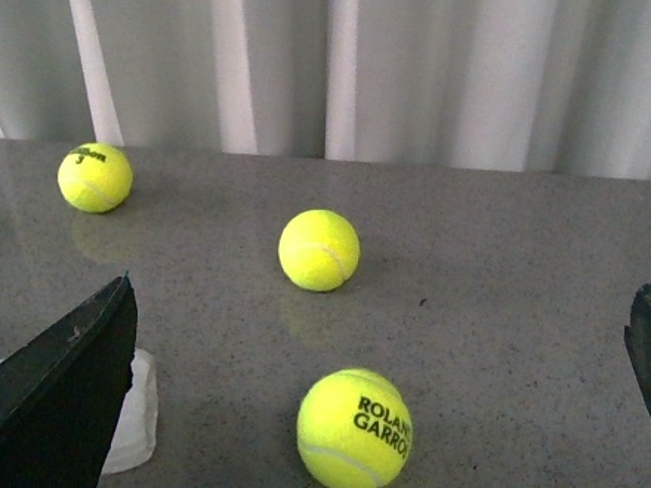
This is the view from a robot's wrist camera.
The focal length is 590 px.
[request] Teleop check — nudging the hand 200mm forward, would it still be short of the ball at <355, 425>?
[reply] No
